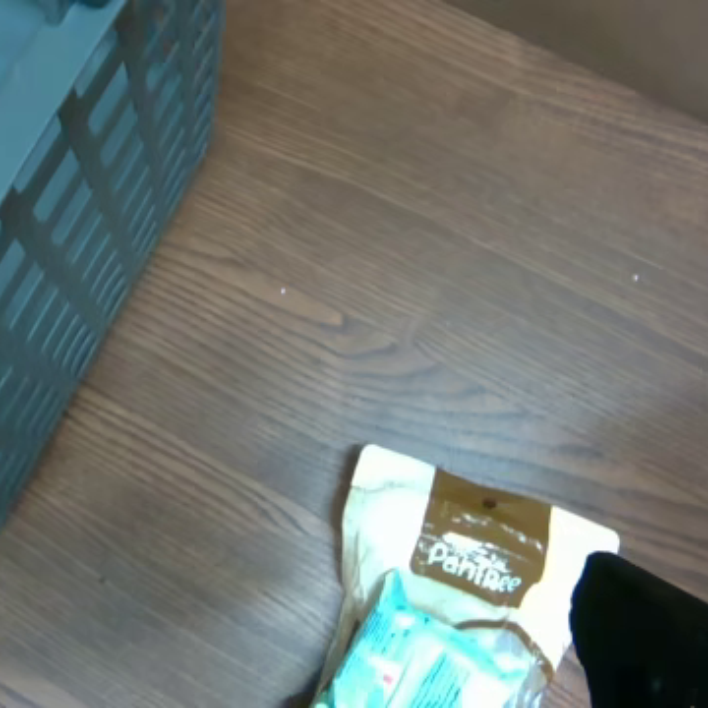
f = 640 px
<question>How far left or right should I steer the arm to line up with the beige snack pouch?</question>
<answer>Compared with the fingertips, the beige snack pouch sits off to the side by 127 millimeters right.</answer>
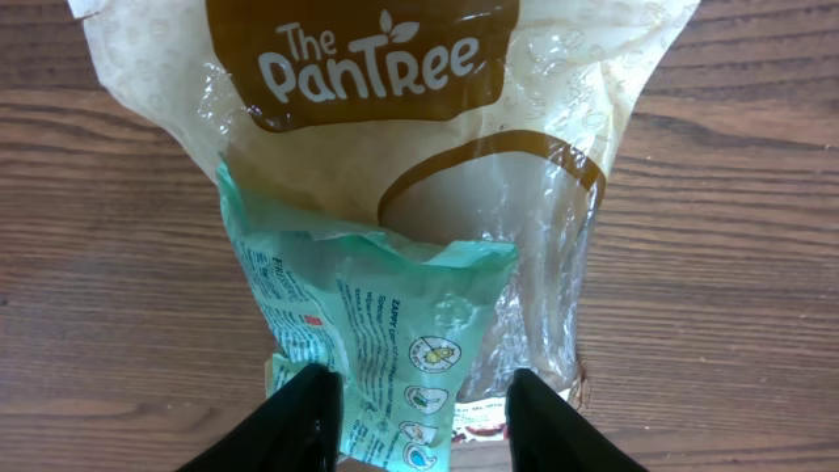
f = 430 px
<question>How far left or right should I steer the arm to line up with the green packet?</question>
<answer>Compared with the fingertips, the green packet sits off to the side by 9 millimeters left.</answer>
